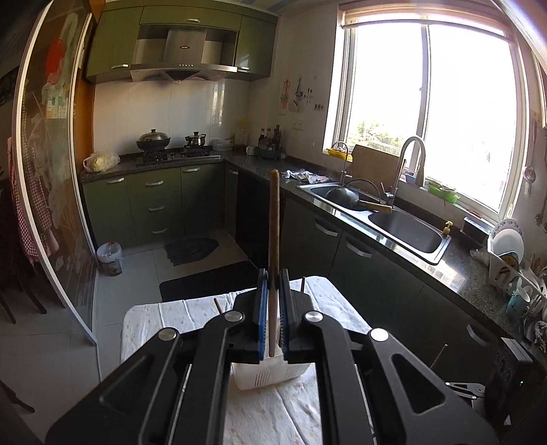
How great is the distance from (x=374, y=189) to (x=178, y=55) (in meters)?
1.875

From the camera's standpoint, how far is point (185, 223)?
180.5cm

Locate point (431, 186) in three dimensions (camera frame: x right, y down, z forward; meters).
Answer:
(0.896, -0.212, 0.914)

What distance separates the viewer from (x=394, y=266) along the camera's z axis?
642mm

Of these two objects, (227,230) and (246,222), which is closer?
(246,222)

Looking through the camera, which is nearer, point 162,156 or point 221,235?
point 162,156

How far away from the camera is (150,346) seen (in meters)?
0.055

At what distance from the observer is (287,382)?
12.75 inches

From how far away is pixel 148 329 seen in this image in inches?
14.97

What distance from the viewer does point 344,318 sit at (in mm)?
480

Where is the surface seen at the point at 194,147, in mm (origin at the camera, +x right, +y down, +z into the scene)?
(-723, -718, 1775)

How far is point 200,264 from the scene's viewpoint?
166.7 cm

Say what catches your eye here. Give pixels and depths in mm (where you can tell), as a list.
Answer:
- steel double sink (392, 219): 1002 mm
- dish rack (513, 274)
- white utensil holder (269, 374): 277 mm
- brown wooden chopstick (274, 219)

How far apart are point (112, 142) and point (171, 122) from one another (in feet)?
2.097

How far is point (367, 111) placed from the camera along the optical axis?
4.118ft

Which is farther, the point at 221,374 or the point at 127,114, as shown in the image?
the point at 127,114

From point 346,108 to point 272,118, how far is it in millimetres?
789

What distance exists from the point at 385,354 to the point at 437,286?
27.04 inches
